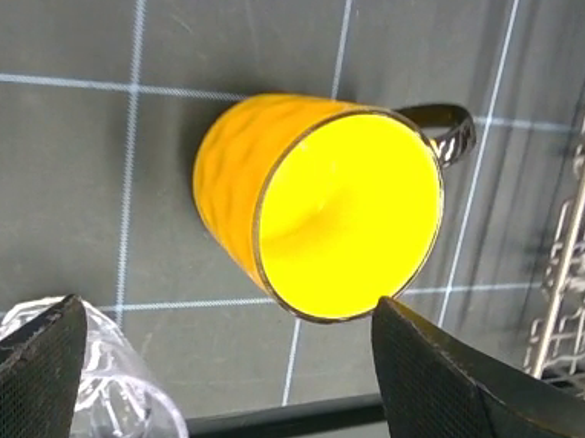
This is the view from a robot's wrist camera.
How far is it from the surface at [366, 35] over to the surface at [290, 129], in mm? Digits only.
115
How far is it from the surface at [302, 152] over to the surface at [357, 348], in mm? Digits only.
136
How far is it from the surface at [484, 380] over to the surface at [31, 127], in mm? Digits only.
222
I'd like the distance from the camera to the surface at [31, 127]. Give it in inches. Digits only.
9.9
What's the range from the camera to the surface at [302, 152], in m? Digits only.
0.308
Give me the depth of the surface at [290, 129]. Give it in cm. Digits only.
22.4
